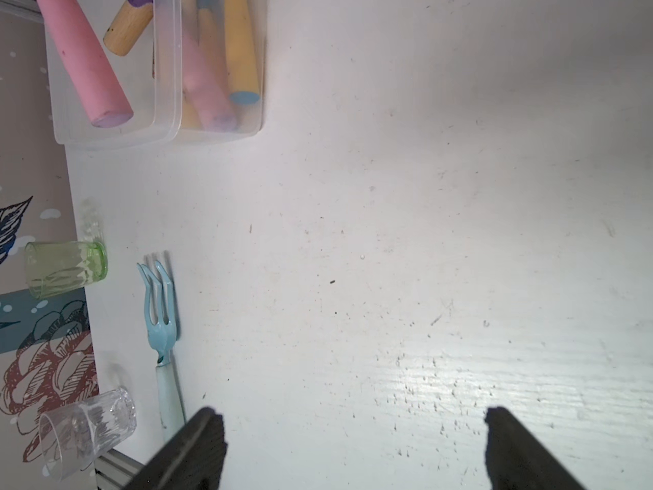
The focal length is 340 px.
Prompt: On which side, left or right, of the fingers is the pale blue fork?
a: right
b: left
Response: b: left

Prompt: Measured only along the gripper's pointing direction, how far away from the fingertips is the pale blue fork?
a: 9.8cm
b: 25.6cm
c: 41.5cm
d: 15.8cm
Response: b: 25.6cm

